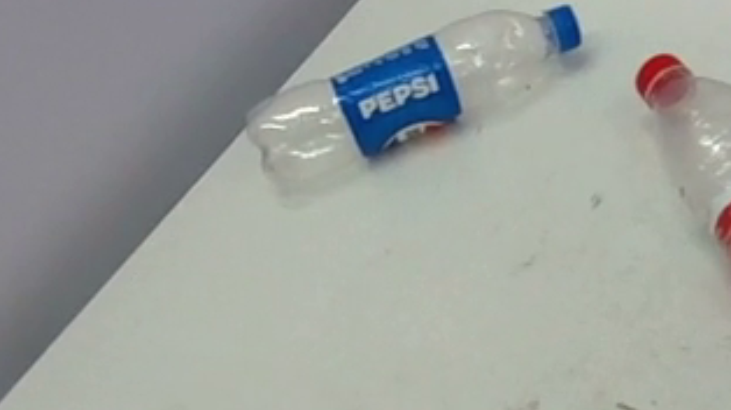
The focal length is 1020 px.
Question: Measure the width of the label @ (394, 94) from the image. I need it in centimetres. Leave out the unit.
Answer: 7.4

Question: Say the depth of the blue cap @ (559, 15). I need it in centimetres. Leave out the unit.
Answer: 68.4

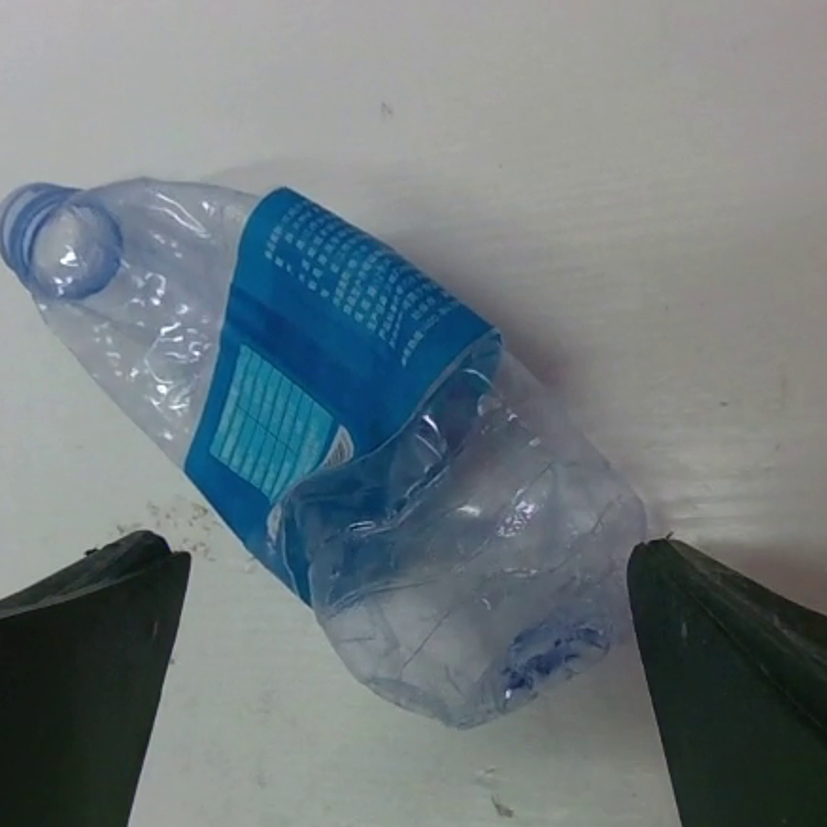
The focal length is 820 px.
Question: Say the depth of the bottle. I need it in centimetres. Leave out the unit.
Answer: 17.4

